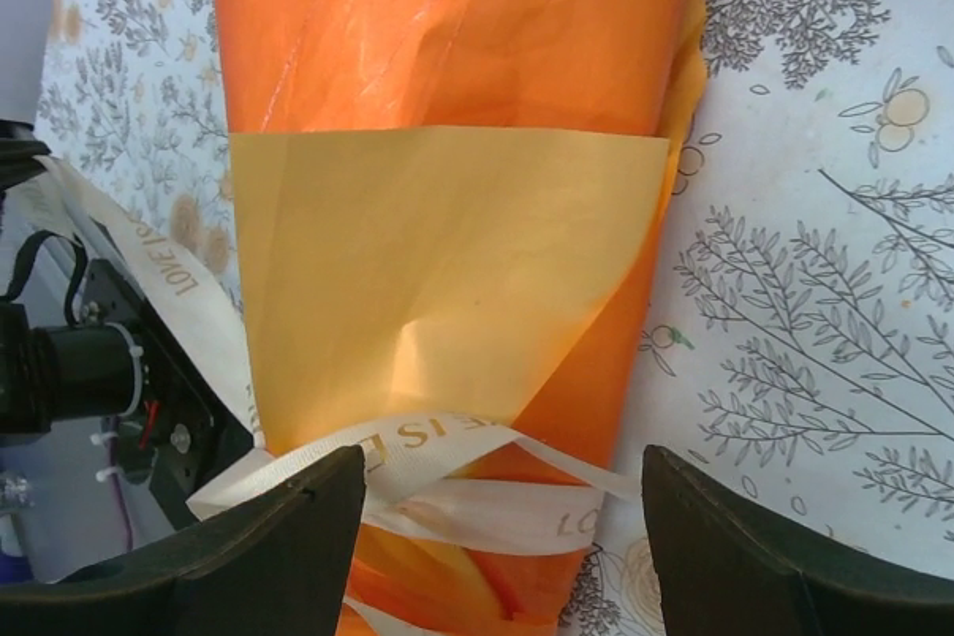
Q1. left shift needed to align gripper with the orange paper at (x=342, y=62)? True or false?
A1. True.

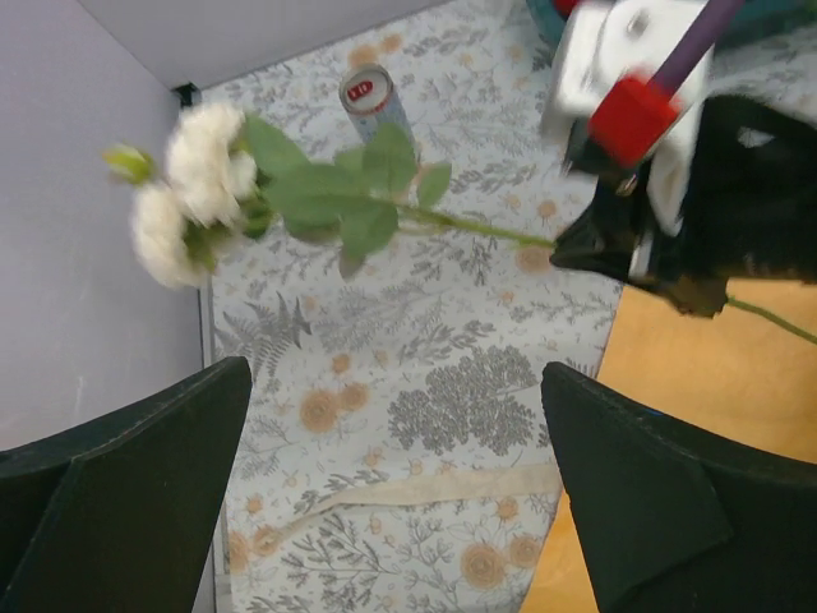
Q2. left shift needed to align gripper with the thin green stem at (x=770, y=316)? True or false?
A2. False.

